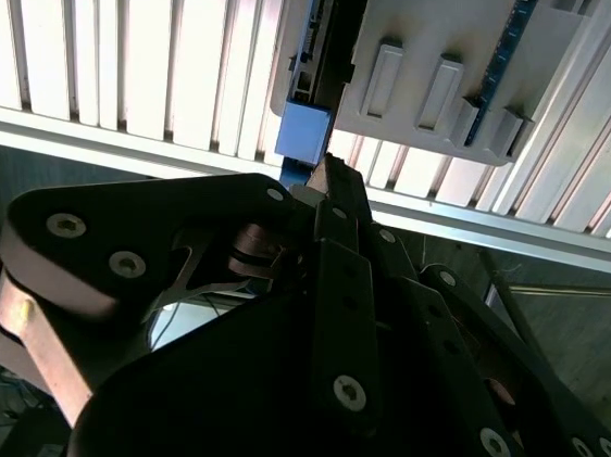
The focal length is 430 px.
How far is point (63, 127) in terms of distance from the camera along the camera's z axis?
36.2 centimetres

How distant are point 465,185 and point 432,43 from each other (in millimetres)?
130

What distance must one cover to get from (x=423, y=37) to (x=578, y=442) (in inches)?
11.39

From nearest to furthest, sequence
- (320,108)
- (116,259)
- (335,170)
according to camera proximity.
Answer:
(116,259) → (335,170) → (320,108)

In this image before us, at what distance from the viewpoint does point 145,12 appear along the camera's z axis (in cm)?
31.0

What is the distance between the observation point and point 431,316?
0.090 meters

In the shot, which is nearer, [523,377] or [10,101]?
[523,377]

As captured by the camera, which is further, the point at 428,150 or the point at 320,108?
the point at 428,150

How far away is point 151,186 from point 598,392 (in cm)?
218.7

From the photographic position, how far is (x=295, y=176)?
0.204m

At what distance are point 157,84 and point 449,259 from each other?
50.42 inches

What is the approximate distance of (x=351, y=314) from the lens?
0.082 metres

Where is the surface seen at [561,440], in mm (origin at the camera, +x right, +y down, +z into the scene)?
(48, 40, 81)

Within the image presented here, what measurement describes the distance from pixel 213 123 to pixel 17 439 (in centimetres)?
142.6

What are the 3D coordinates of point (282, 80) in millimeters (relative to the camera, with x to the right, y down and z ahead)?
(-18, -114, 329)

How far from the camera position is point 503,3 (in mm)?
294

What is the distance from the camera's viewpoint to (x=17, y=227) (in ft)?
0.229

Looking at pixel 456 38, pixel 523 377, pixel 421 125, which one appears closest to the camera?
pixel 523 377

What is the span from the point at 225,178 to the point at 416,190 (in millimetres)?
303

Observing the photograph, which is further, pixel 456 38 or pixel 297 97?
pixel 456 38

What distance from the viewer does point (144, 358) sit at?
0.065 metres

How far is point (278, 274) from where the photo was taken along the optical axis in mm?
113

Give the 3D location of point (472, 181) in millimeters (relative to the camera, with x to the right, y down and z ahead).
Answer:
(148, -41, 379)
